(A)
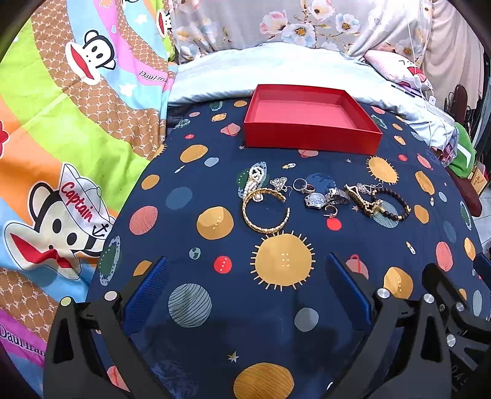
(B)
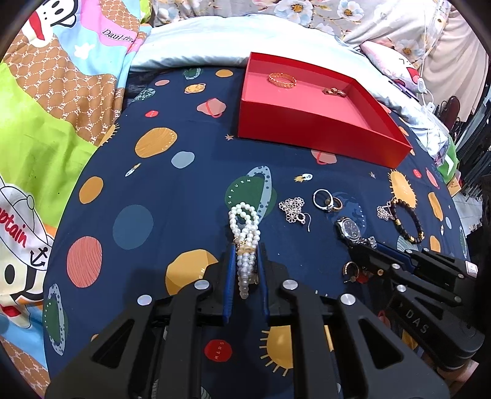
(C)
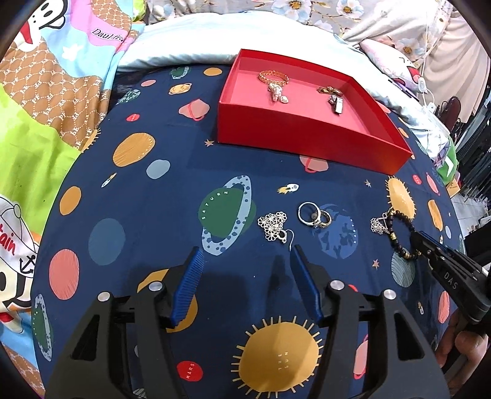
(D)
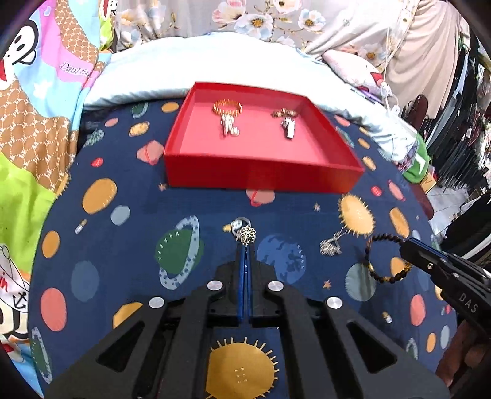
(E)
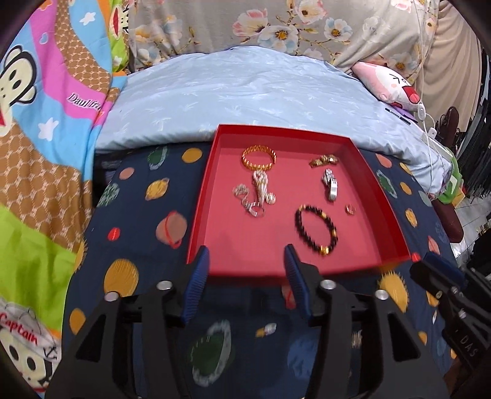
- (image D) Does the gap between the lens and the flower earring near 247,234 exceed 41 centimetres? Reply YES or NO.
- NO
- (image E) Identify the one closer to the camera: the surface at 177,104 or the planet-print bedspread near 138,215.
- the planet-print bedspread near 138,215
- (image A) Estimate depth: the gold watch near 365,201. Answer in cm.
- 21 centimetres
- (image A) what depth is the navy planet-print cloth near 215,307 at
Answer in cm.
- 16 centimetres
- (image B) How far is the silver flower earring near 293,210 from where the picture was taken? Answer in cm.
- 17 centimetres
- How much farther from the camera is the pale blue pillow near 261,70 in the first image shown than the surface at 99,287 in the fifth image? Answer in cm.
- 41 centimetres
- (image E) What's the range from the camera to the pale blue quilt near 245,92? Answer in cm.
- 43 centimetres
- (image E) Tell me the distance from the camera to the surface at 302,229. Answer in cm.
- 22 centimetres
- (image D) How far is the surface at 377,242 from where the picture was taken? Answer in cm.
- 21 centimetres
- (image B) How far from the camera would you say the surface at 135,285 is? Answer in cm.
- 12 centimetres
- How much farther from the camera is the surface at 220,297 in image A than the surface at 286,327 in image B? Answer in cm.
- 6 centimetres
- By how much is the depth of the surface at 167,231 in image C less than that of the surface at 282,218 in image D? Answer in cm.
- 7 centimetres
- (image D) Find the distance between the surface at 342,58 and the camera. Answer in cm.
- 74 centimetres
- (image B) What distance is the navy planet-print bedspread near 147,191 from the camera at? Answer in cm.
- 16 centimetres
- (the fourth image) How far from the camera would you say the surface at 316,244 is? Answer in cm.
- 19 centimetres
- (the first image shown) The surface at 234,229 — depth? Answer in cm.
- 22 centimetres
